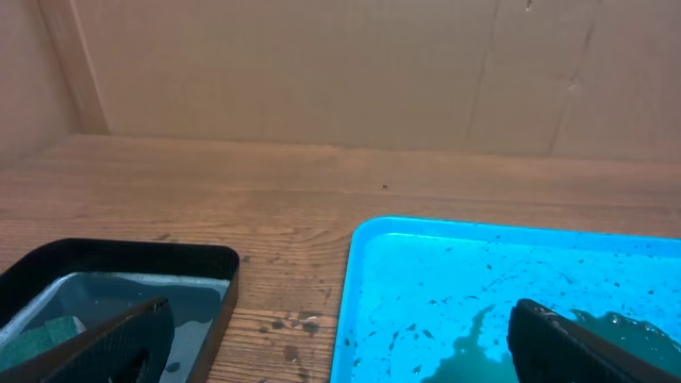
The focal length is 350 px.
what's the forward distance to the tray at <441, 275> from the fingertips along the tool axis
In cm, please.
19.6
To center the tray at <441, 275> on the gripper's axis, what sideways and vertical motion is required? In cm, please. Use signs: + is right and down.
[+9.8, +14.8]
